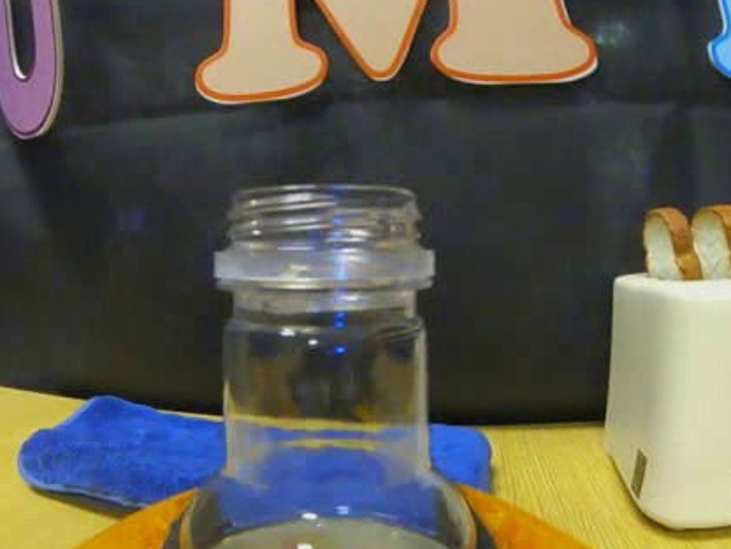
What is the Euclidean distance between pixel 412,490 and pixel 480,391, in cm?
44.1 cm

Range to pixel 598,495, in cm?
35.8 cm

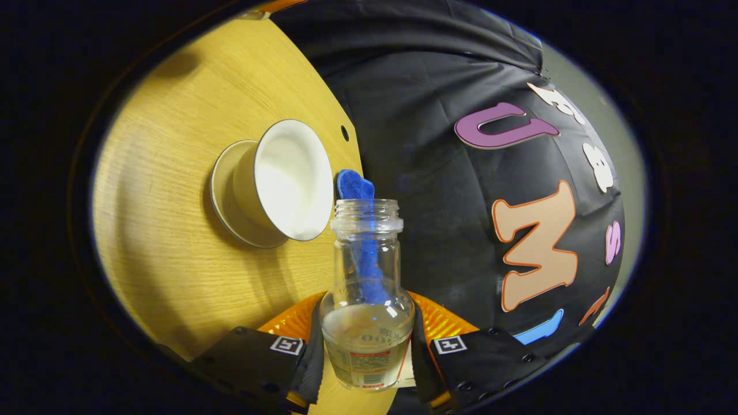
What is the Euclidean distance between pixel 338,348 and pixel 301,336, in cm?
2.8 cm

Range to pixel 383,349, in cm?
8.1 cm

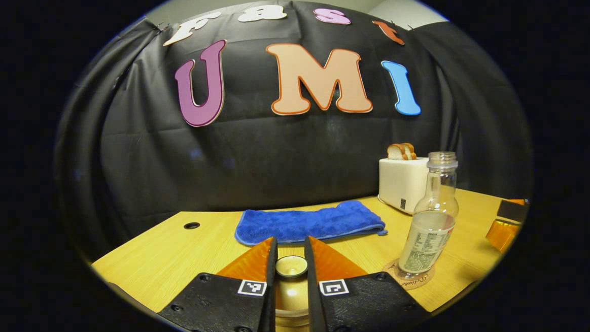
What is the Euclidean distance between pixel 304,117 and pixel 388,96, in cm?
34.1 cm

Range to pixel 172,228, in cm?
35.4 cm

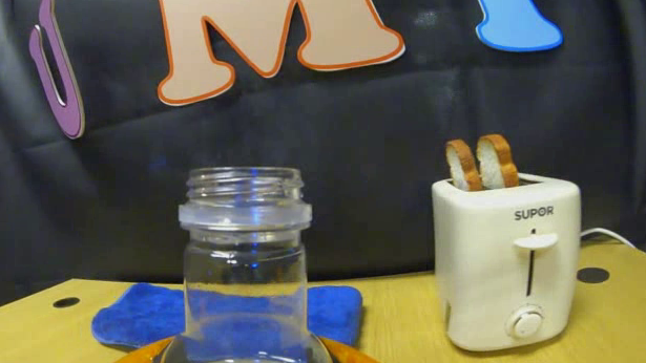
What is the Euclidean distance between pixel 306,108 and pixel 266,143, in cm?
8.5 cm

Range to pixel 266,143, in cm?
49.7 cm

